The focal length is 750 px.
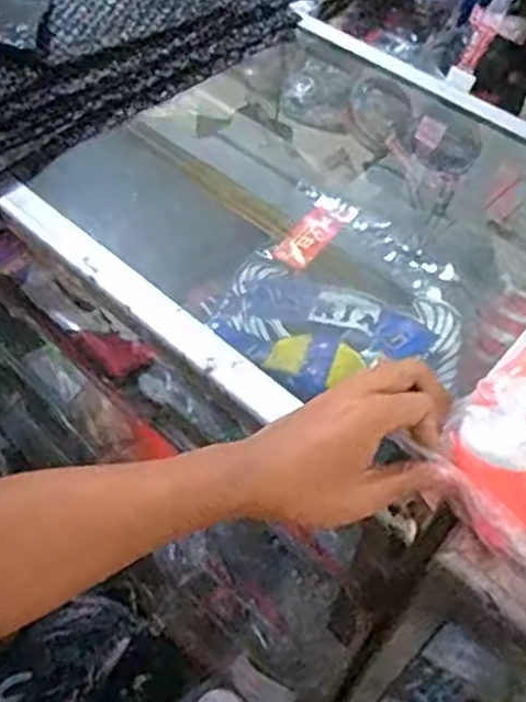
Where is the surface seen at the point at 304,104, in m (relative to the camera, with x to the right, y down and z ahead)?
(0.129, -0.767, 2.263)

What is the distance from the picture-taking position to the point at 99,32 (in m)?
0.74

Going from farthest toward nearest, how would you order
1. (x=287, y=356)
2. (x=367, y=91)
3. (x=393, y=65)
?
(x=367, y=91)
(x=393, y=65)
(x=287, y=356)

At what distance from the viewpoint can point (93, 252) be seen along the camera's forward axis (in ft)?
2.02

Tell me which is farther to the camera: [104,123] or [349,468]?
[104,123]

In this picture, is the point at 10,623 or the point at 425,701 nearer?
the point at 10,623

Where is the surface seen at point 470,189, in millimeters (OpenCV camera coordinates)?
(664, -526, 2401)

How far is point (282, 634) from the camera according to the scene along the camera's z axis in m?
1.23

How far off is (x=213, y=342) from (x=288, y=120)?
1951mm

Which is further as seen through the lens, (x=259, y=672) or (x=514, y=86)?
(x=514, y=86)

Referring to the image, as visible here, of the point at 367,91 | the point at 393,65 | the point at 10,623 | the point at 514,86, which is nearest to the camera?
the point at 10,623

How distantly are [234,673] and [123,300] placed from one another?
82.1 cm

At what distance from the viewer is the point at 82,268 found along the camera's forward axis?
2.054 feet

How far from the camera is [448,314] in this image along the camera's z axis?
2.227ft

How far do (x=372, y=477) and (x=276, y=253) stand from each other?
1.028 feet

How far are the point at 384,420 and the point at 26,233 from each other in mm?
383

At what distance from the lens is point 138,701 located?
4.006 feet

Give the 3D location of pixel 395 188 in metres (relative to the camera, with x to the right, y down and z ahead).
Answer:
(0.438, -0.545, 2.461)

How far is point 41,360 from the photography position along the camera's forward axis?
1.03m

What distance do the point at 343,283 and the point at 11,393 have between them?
0.79m

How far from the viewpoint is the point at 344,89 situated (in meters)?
2.21

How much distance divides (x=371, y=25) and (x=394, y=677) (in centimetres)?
189.9

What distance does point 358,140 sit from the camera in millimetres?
2258
